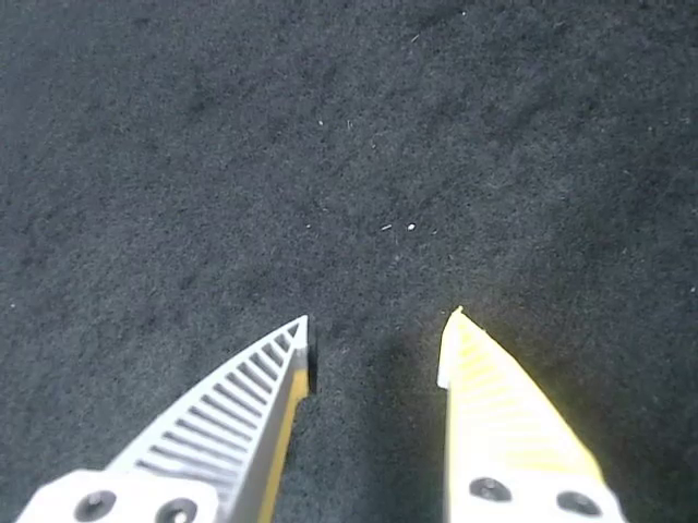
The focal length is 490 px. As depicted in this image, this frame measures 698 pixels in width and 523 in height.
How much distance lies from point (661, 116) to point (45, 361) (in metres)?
0.221

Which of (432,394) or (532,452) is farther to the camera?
(432,394)

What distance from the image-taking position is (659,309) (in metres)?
0.139

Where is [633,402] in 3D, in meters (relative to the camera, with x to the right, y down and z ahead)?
(0.078, 0.039, 0.135)

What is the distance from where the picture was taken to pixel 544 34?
6.55 inches

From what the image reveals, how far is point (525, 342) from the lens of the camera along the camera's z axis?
14.3 cm

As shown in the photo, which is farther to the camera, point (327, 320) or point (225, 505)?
point (327, 320)

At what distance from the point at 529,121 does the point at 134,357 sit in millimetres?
153

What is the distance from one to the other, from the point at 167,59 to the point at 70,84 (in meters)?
0.042

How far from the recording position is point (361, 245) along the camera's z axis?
0.521 ft

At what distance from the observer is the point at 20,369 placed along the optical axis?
0.579 feet

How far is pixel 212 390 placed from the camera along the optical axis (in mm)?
97

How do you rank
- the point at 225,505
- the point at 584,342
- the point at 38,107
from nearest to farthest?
the point at 225,505
the point at 584,342
the point at 38,107

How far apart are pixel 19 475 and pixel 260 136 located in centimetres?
14.2

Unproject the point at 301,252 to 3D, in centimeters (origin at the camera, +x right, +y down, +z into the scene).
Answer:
(-1.5, -0.3, 16.2)

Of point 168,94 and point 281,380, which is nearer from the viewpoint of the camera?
point 281,380

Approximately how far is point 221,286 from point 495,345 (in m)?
0.092

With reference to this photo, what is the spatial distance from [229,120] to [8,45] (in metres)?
0.108

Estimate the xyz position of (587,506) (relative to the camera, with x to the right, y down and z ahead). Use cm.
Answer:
(3.6, 3.7, 7.4)

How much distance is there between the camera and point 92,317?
0.575 feet

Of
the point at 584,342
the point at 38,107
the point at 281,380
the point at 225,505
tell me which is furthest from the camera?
the point at 38,107

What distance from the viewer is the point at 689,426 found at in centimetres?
13.1

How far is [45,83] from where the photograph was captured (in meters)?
0.197
